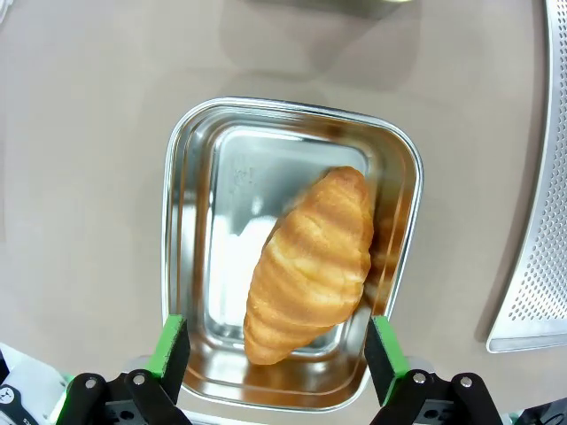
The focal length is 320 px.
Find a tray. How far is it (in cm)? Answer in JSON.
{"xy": [243, 155], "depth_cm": 19.9}
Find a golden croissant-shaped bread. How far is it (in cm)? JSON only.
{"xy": [314, 265], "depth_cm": 17.6}
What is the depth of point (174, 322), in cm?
11.9
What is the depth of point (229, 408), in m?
0.267
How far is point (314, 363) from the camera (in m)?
0.227
